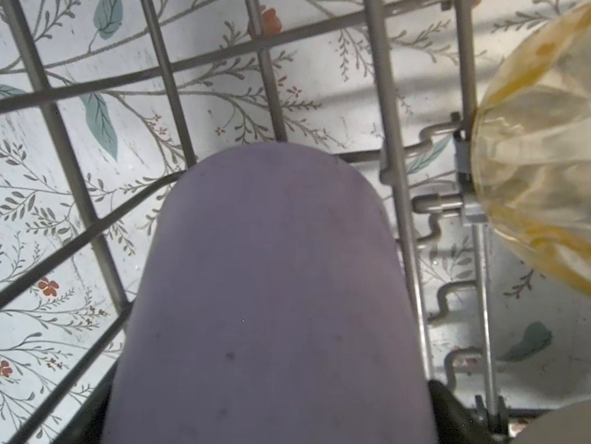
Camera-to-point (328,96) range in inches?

roughly 6.6 inches

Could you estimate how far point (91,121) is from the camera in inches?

roughly 7.6 inches

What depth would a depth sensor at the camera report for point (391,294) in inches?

roughly 3.4 inches

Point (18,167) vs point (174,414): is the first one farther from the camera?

yes

